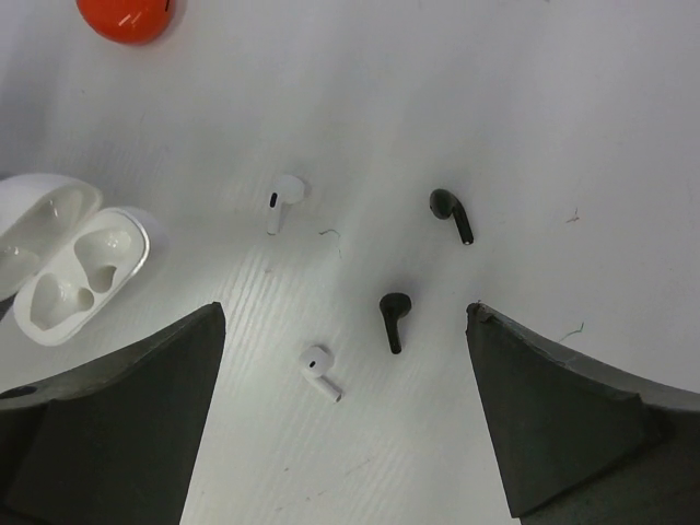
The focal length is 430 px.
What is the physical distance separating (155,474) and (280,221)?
0.152 metres

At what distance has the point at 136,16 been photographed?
0.703 ft

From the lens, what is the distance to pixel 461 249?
0.722 ft

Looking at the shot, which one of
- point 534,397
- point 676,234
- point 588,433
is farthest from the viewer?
point 676,234

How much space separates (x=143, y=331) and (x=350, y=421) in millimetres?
129

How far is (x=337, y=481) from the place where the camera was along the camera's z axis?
0.238 metres

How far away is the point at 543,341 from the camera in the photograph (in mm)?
106

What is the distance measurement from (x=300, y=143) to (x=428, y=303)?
0.354 feet

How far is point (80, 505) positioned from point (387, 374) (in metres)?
0.171

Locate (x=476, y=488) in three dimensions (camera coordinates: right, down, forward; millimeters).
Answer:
(68, 121, 229)

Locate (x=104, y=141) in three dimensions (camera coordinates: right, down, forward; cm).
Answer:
(-13.8, -6.9, 23.9)

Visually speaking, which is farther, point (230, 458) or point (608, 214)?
point (230, 458)

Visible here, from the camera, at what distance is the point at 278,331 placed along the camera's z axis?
0.235m

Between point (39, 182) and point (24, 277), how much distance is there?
0.094 ft

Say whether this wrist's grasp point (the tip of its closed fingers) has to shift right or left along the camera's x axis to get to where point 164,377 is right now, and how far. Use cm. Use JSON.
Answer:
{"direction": "left", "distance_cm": 4.2}

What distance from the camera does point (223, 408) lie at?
0.242m

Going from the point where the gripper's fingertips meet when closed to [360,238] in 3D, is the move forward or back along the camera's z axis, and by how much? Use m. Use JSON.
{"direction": "forward", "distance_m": 0.076}

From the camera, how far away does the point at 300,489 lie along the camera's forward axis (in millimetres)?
241

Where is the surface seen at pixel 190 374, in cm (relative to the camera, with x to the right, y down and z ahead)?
(-4.4, 3.0, 11.7)

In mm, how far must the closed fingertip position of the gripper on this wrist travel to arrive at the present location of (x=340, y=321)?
82

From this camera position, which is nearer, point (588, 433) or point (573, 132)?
point (588, 433)

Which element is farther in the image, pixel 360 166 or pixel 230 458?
pixel 230 458

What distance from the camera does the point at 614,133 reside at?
20.7 centimetres

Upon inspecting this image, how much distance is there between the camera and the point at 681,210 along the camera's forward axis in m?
0.206

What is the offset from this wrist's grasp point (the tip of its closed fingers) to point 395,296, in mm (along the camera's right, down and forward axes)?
(25, 0, 69)

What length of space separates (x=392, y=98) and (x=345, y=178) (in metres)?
0.047

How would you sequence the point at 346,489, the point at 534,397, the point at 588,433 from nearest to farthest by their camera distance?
the point at 588,433 → the point at 534,397 → the point at 346,489
